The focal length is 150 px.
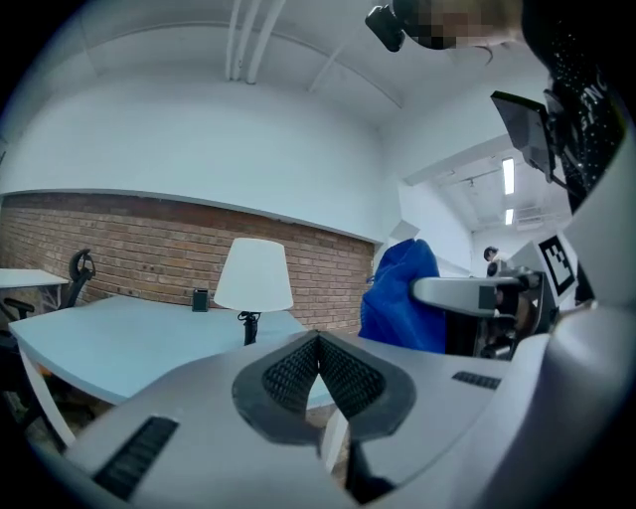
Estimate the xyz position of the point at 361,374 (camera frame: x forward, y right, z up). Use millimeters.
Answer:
(64, 23, -61)

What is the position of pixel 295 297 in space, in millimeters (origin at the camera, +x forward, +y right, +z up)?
(1131, -165, -320)

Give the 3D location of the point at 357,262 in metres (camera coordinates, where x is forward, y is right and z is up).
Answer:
(1.455, 0.399, -0.064)

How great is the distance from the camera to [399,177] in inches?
56.11

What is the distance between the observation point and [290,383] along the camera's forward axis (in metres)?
0.070

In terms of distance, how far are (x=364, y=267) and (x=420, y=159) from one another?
4.338 ft

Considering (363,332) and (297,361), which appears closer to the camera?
(297,361)

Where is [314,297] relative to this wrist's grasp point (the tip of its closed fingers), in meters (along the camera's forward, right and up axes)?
(1.097, -0.028, -0.286)

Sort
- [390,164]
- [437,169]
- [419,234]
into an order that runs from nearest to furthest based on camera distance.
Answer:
[437,169], [390,164], [419,234]

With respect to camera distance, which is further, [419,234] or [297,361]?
[419,234]

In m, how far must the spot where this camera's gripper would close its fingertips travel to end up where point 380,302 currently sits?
0.051

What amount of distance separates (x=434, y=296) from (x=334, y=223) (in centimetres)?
113.3

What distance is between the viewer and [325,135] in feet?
4.134

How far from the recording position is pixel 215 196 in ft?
2.617

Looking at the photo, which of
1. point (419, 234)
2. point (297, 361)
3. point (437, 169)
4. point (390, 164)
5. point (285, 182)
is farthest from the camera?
point (419, 234)

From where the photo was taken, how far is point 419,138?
121.6cm

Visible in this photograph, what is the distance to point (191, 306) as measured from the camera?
2.543 feet

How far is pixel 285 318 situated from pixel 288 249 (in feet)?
1.681

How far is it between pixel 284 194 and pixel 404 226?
3.904 ft

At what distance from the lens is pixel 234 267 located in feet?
1.125

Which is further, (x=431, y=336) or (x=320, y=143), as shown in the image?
(x=320, y=143)

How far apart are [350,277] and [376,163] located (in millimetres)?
1406

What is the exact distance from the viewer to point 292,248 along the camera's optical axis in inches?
45.56

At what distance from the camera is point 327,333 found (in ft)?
0.332

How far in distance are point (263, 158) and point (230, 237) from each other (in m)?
0.627

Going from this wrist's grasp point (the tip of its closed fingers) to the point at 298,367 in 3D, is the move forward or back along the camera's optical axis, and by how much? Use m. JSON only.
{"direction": "back", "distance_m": 0.031}

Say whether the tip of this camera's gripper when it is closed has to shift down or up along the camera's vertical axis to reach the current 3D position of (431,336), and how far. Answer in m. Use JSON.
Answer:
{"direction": "down", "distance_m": 0.024}
